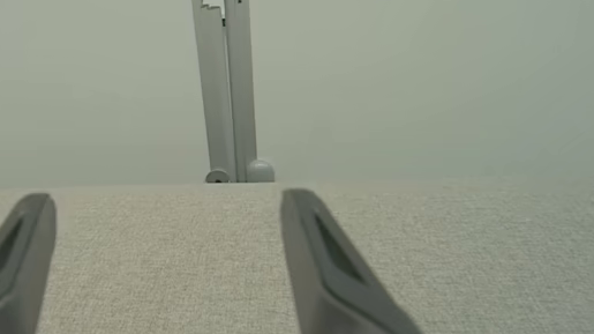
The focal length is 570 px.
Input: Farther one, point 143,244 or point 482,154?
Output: point 482,154
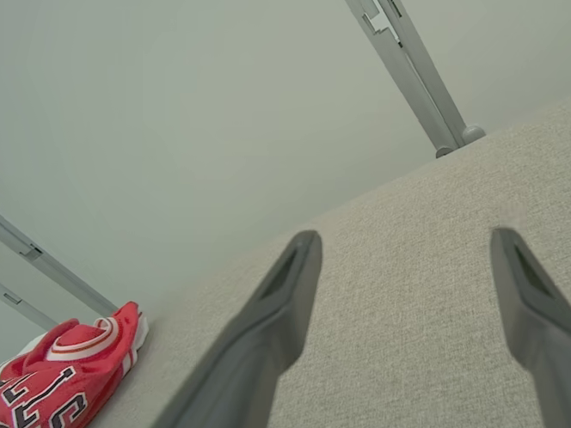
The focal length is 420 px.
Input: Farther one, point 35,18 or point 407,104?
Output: point 35,18
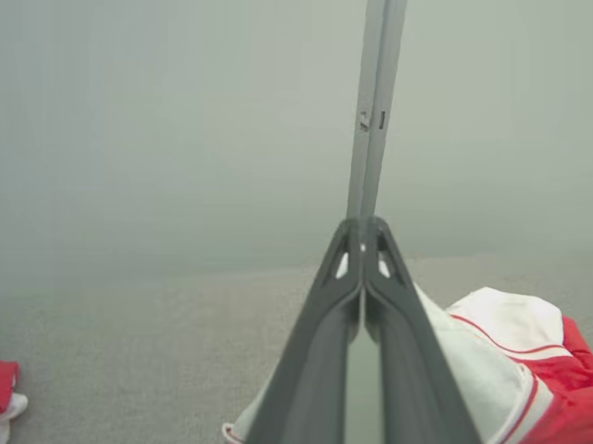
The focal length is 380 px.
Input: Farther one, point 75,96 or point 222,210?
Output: point 222,210
